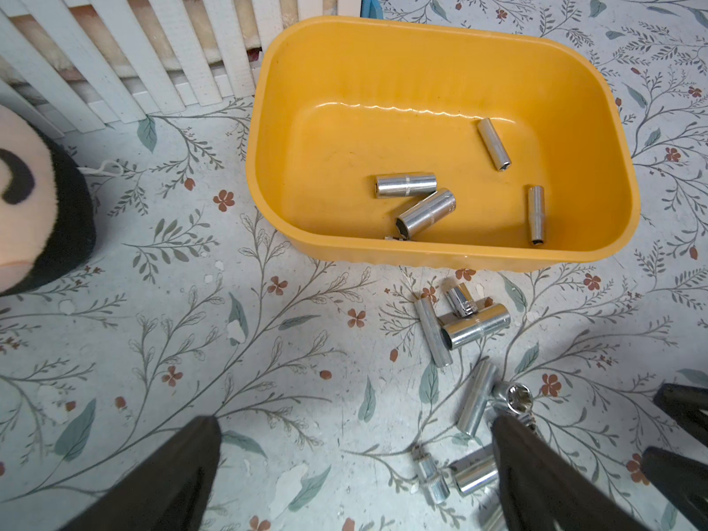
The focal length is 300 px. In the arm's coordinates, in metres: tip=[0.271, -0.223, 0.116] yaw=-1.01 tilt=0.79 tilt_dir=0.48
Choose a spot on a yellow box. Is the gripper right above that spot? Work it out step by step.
Yellow box: pixel (440, 32)
Spot straight below the gripper: (350, 398)
Gap right in the image ≈ 0.061 m
Gap up in the image ≈ 0.234 m
Image right, in the arm's axes = (cos(yaw), sin(yaw)) = (cos(-1.01), sin(-1.01)) = (0.532, -0.847)
Image up, in the arm's axes = (-sin(yaw), cos(yaw)) = (0.847, 0.532)
Move = gap right × image right + gap up × image up = 0.061 × (0.532, -0.847) + 0.234 × (0.847, 0.532) = (0.231, 0.073) m
New position = tip + move = (0.271, -0.223) + (0.231, 0.073) = (0.502, -0.150) m
Distance to move = √(0.231² + 0.073²) = 0.242 m
Lined up (within 0.02 m)? 0.242 ≥ 0.02, so no
